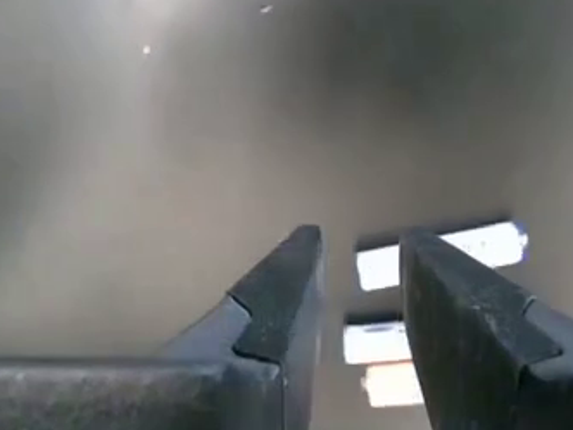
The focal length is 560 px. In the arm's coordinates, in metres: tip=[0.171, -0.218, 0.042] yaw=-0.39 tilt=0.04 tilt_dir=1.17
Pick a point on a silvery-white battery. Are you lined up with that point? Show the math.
Silvery-white battery: pixel (496, 242)
Spot straight below the gripper: (346, 186)
Gap right in the image ≈ 0.038 m
Gap up in the image ≈ -0.014 m
Image right, in the arm's axes = (cos(yaw), sin(yaw)) = (cos(-0.39), sin(-0.39)) = (0.925, -0.380)
Image up, in the arm's axes = (-sin(yaw), cos(yaw)) = (0.380, 0.925)
Move = gap right * image right + gap up * image up = 0.038 * (0.925, -0.380) + (-0.014) * (0.380, 0.925) = (0.030, -0.027) m
Goal = tip + move = (0.171, -0.218) + (0.030, -0.027) = (0.201, -0.245) m
Distance to move = sqrt(0.030^2 + (-0.027)^2) = 0.040 m
Lined up (within 0.02 m)? 0.040 >= 0.02, so no
